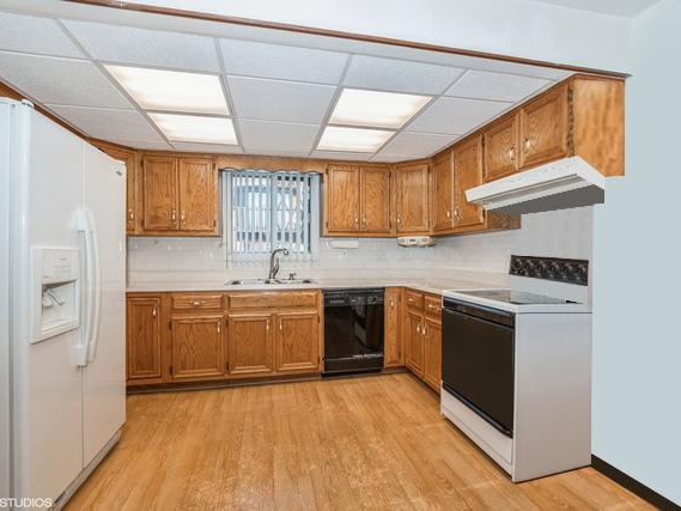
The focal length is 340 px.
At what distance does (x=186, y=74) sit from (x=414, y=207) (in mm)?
2516

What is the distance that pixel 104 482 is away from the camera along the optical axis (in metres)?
1.82

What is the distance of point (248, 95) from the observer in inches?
84.7

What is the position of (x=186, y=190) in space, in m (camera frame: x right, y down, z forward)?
(-1.54, -0.65, 3.35)

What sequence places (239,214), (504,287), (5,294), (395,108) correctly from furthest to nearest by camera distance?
(239,214) → (504,287) → (395,108) → (5,294)

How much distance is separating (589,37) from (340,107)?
145cm

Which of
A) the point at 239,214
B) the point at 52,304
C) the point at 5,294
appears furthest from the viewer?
the point at 239,214

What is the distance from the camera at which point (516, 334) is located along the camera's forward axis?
1.85m

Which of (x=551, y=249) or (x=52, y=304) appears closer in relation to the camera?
(x=52, y=304)

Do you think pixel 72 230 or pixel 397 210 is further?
pixel 397 210

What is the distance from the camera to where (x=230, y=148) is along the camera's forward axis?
3.29 m

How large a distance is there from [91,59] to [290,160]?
199 cm

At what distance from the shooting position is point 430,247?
13.7 ft

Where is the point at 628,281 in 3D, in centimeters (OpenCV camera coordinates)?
(154, 14, 180)

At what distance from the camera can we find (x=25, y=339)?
4.36 feet

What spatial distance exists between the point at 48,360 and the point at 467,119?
115 inches

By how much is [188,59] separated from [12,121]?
0.83 meters

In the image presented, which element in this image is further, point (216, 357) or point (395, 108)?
point (216, 357)

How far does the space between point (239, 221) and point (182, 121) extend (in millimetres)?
1266

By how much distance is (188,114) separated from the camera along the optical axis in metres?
2.45

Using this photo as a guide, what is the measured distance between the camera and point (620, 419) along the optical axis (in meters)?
1.85

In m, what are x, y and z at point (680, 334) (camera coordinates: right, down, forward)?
(1.60, 0.37, 1.59)

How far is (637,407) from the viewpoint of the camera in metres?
1.78
